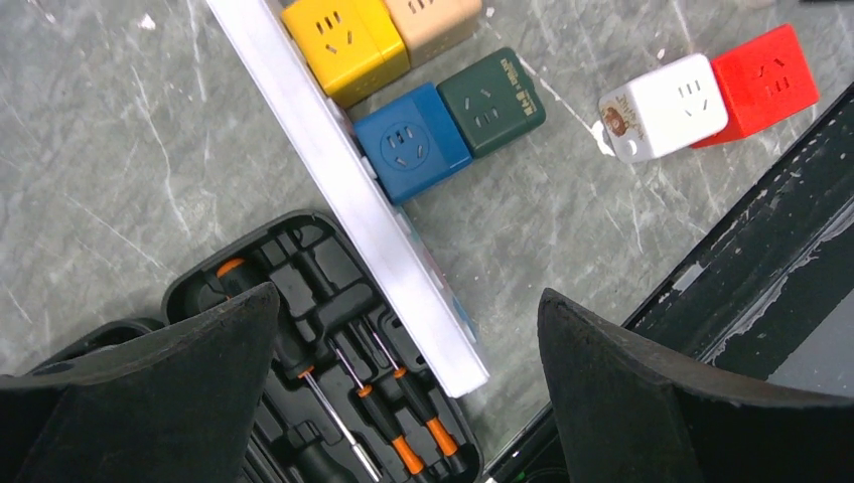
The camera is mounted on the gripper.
Query: Is the socket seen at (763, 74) closer to the right or left edge of the photo?
Result: right
Query: Which way, left or right, should you tell someone standing in front of the camera and facing it to turn so the socket is straight ahead?
Result: left
